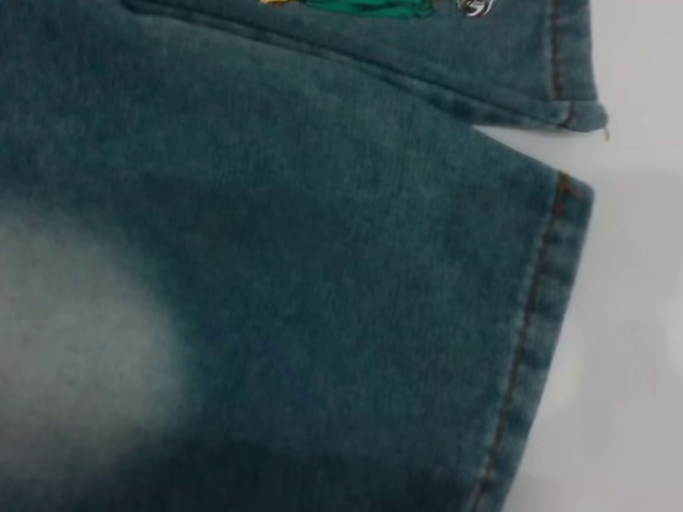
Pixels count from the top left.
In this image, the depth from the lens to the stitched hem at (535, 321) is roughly 23.9 centimeters.
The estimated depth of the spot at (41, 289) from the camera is 23.4 centimeters.
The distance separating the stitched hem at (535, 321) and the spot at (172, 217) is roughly 13.9 centimeters.
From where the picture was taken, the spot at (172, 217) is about 24.2 centimeters away.
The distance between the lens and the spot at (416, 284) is 24.0 centimeters.
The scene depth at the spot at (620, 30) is 26.0 centimeters.
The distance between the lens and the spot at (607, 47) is 25.8 centimeters.
